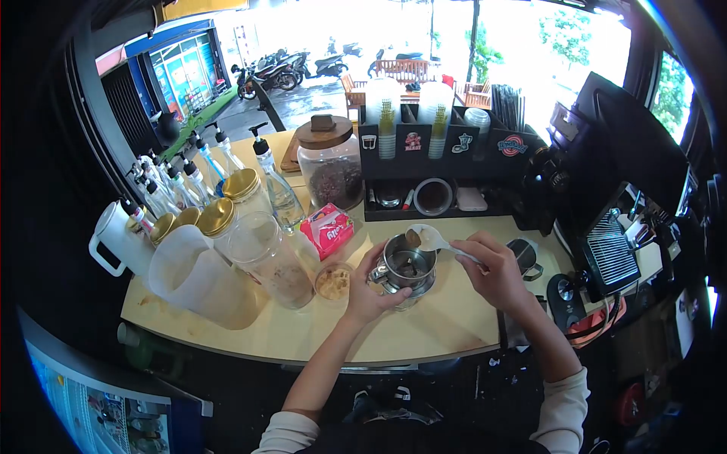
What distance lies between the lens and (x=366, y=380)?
3.689 ft

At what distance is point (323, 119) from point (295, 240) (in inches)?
11.57

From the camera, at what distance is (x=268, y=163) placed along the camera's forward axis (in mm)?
415

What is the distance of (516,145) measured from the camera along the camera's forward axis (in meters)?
0.422

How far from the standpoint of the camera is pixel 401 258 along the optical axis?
36.4 centimetres

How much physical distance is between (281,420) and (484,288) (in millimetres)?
353

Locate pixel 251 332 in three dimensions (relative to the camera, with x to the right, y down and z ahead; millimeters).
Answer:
(-241, 203, 408)

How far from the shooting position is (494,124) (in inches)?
17.09

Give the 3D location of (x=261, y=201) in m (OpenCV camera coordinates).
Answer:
(-0.235, -0.073, 0.475)

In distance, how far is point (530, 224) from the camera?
20.16 inches

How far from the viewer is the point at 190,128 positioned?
11.279 ft

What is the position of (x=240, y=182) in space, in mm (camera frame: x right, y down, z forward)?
(-345, -140, 550)

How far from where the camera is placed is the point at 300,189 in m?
0.656

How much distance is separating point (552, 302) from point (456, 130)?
1.480 feet

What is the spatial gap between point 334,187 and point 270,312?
32.5 centimetres

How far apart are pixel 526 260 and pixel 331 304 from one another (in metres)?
0.421

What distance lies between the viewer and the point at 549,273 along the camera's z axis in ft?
1.495
